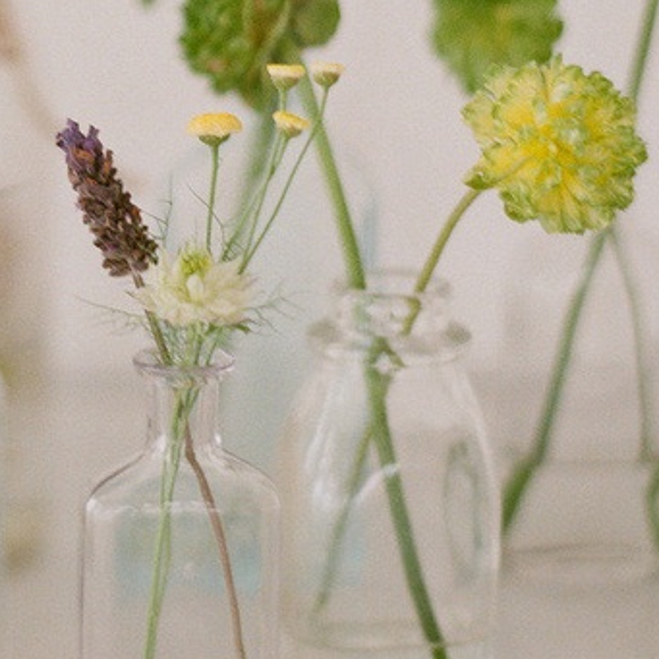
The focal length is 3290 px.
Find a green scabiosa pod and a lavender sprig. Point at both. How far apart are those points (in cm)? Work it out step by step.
Green scabiosa pod: at (557, 145), depth ≈ 71.7 cm
Lavender sprig: at (105, 203), depth ≈ 70.5 cm
Difference in the image plane ≈ 10.0 cm
Depth difference = 71.7 − 70.5 = 1.2 cm
Distance = √(difference in the image plane² + depth difference²) = √(10.0² + 1.2²) = 10.1 cm
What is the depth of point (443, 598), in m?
0.794
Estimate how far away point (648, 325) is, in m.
0.918
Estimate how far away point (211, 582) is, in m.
0.740
